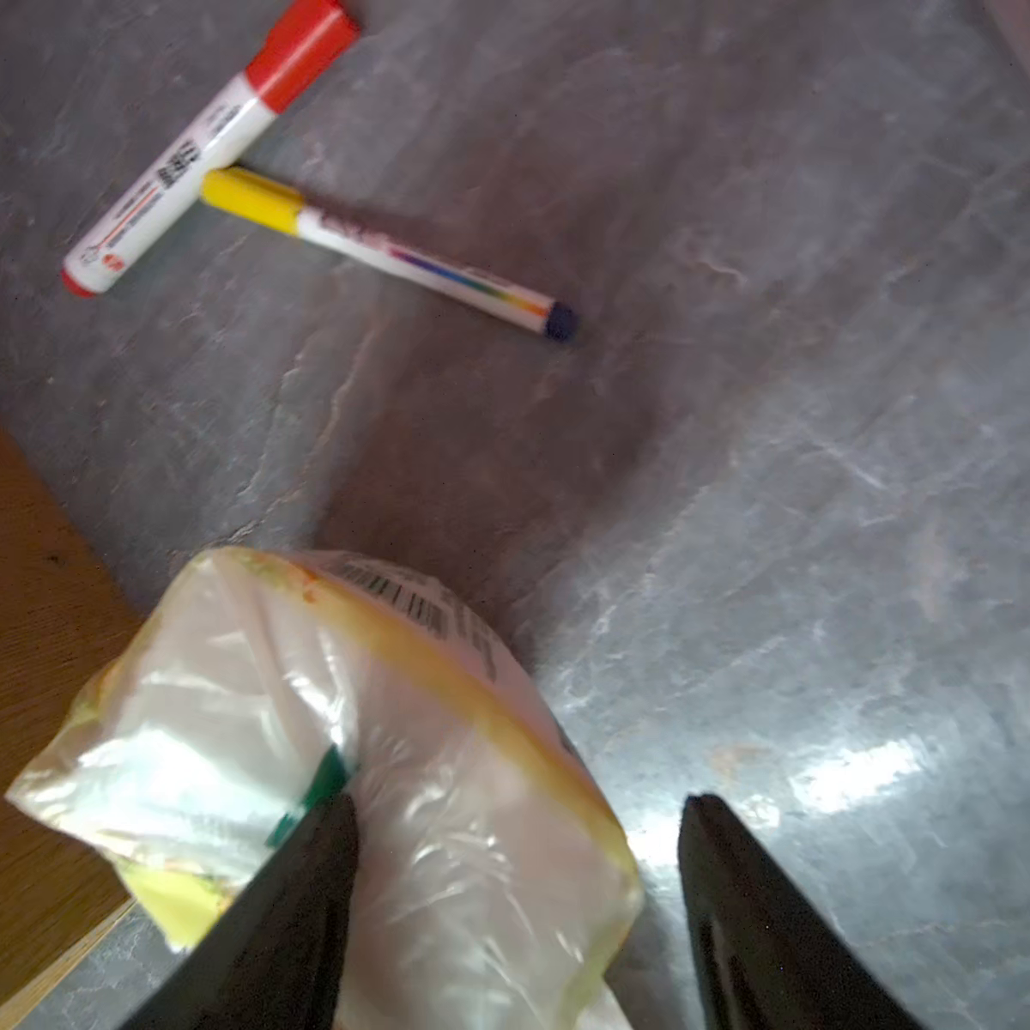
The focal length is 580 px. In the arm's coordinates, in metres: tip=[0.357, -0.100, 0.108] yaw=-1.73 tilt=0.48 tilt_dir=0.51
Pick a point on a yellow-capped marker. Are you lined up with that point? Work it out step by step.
Yellow-capped marker: at (256, 198)
Going straight down, the gripper lands at: (515, 834)
Error right in the image ≈ -0.121 m
Error up in the image ≈ 0.139 m
Image right, in the arm's axes = (cos(yaw), sin(yaw)) = (cos(-1.73), sin(-1.73)) = (-0.159, -0.987)
Image up, in the arm's axes = (-sin(yaw), cos(yaw)) = (0.987, -0.159)
Move = error right * image right + error up * image up = -0.121 * (-0.159, -0.987) + 0.139 * (0.987, -0.159) = (0.156, 0.097) m
Goal = tip + move = (0.357, -0.100) + (0.156, 0.097) = (0.513, -0.003) m
Length of the move = sqrt(0.156^2 + 0.097^2) = 0.184 m
Lined up (within 0.02 m)? 0.184 >= 0.02, so no
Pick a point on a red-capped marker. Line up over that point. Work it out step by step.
Red-capped marker: at (312, 33)
Going straight down, the gripper lands at: (515, 834)
Error right in the image ≈ -0.093 m
Error up in the image ≈ 0.180 m
Image right, in the arm's axes = (cos(yaw), sin(yaw)) = (cos(-1.73), sin(-1.73)) = (-0.159, -0.987)
Image up, in the arm's axes = (-sin(yaw), cos(yaw)) = (0.987, -0.159)
Move = error right * image right + error up * image up = -0.093 * (-0.159, -0.987) + 0.180 * (0.987, -0.159) = (0.192, 0.063) m
Goal = tip + move = (0.357, -0.100) + (0.192, 0.063) = (0.549, -0.037) m
Length of the move = sqrt(0.192^2 + 0.063^2) = 0.202 m
Already lined up (within 0.02 m)? 0.202 >= 0.02, so no
